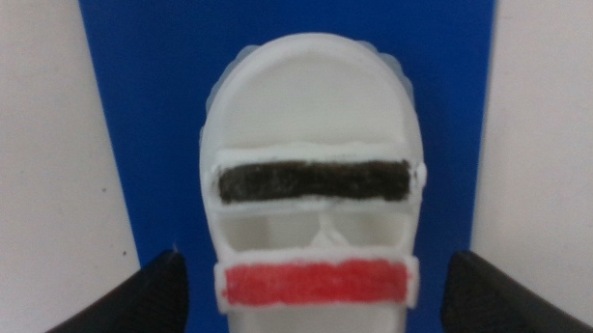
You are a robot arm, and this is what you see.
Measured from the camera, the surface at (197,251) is 131 mm away.
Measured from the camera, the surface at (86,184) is 125 mm away.
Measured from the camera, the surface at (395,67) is 111 mm away.
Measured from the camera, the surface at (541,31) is 106 mm away.
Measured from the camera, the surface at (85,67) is 114 mm away.
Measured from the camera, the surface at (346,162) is 94 mm away.
